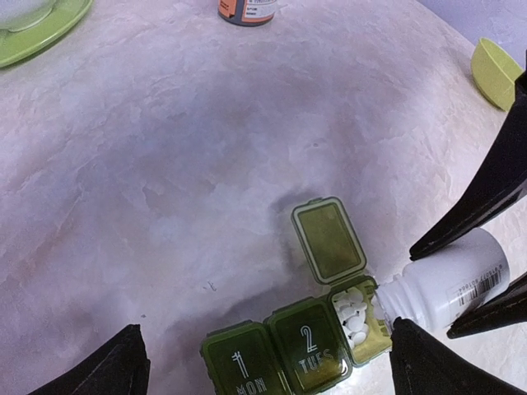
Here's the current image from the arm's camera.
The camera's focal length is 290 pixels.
(1) Consider the pill bottle seen at (244, 12). Is the white bottle seen at (445, 284) to its right or its left in the image?
Solution: right
(2) With respect to the white bottle seen at (445, 284), where is the pill bottle seen at (244, 12) in depth from the camera: closer or farther?
Solution: farther
(3) With this view, which vertical direction should the gripper go to avoid bumping into the pill bottle seen at (244, 12)?
Solution: down
(4) Looking at the frame, which way is the white bottle seen at (445, 284) from the pill bottle seen at (244, 12), up or down?
Solution: down
